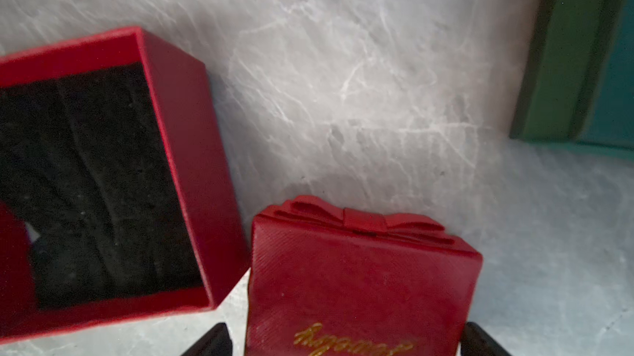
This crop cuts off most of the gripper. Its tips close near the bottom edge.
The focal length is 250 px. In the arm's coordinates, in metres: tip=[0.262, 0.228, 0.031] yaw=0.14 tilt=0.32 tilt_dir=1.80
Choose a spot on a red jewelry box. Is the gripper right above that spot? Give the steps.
Red jewelry box: at (363, 282)
Going straight down, the gripper lands at: (346, 336)
Offset right in the image ~ 0.006 m
Offset up in the image ~ 0.023 m
Image right, in the arm's axes = (cos(yaw), sin(yaw)) = (cos(0.14), sin(0.14)) = (0.990, 0.140)
Image up, in the arm's axes = (-sin(yaw), cos(yaw)) = (-0.140, 0.990)
Move = offset right * image right + offset up * image up = 0.006 * (0.990, 0.140) + 0.023 * (-0.140, 0.990) = (0.003, 0.024) m
New position = tip + move = (0.262, 0.228) + (0.003, 0.024) = (0.265, 0.252) m
Distance to move = sqrt(0.003**2 + 0.024**2) = 0.024 m
Lined up (within 0.02 m)? 0.024 >= 0.02, so no
